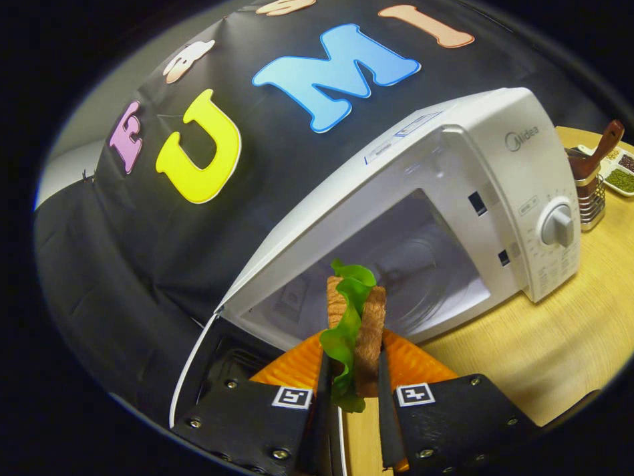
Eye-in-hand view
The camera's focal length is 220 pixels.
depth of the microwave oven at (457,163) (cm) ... 11
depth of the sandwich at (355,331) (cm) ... 11
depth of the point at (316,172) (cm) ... 47
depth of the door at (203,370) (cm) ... 15
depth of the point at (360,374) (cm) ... 10
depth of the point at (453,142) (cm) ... 10
